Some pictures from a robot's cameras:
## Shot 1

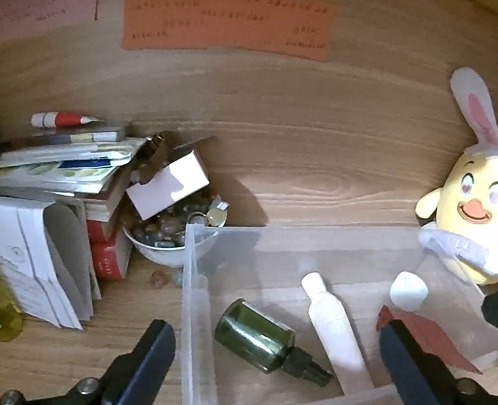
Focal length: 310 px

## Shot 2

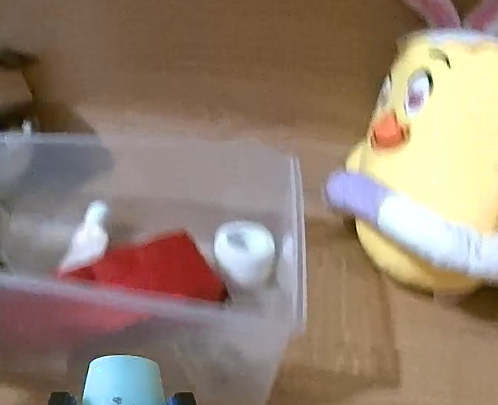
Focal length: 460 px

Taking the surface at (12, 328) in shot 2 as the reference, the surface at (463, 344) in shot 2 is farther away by 9.0 centimetres.
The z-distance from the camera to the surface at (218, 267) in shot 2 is 29.3 centimetres.
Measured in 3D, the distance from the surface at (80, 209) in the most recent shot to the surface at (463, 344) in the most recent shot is 28.9 centimetres.
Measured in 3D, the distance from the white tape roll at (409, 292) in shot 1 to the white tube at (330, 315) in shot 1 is 9.5 centimetres.
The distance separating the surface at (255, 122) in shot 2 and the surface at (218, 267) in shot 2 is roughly 16.1 centimetres.
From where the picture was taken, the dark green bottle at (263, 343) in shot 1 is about 19.9 centimetres away.
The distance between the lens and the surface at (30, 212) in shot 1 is 16.6 centimetres.
